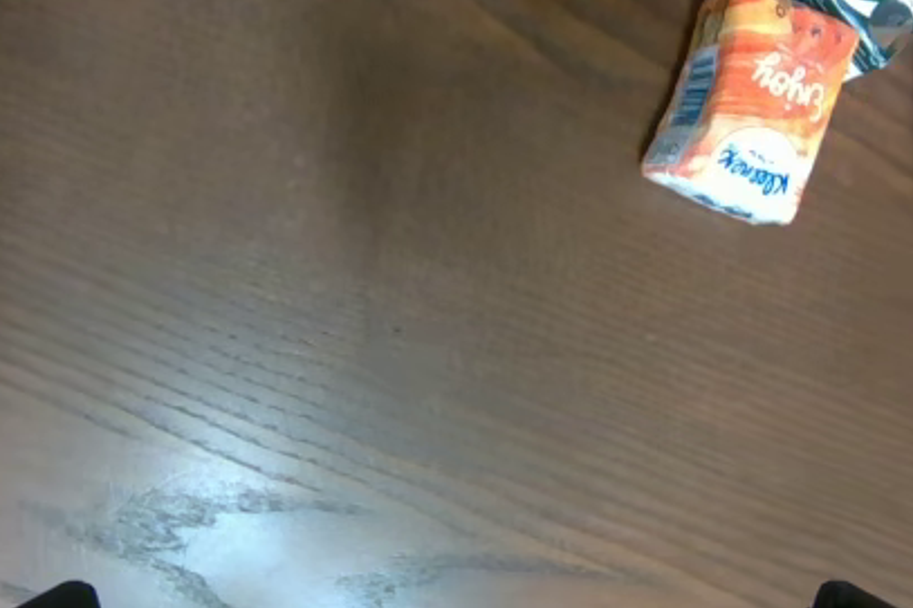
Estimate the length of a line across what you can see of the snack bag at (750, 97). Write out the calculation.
Physical span ≈ 5.3 cm
Edge pixels: (682, 72), (825, 126)
Apparent span = sqrt((825 - 682)^2 + (126 - 72)^2) = 153 px
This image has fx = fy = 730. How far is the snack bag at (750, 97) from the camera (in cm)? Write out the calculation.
Distance from the camera = focal length * physical span / apparent span = 730 * 5.3 / 153 = 25.3 cm
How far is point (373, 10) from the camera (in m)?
0.26
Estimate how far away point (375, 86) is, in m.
0.26
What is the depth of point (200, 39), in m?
0.25
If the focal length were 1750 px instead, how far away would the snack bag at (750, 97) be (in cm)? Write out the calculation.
Distance from the camera = focal length * physical span / apparent span = 1750 * 5.3 / 153 = 60.6 cm
